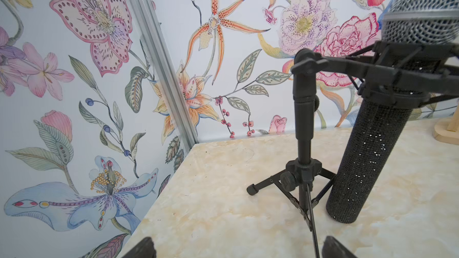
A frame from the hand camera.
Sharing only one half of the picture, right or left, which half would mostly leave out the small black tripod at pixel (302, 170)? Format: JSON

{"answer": "left"}

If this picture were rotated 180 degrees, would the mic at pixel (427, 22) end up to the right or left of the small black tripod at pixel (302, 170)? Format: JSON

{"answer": "left"}

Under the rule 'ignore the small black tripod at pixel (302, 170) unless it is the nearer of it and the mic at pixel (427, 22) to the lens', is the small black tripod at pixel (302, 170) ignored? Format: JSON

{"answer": "yes"}

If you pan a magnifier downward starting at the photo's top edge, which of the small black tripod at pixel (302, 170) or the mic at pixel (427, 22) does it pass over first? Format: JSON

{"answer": "the mic"}

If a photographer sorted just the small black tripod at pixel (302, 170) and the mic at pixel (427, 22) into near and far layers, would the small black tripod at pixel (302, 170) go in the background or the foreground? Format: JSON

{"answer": "the background"}

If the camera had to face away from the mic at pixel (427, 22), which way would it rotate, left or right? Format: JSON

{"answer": "left"}

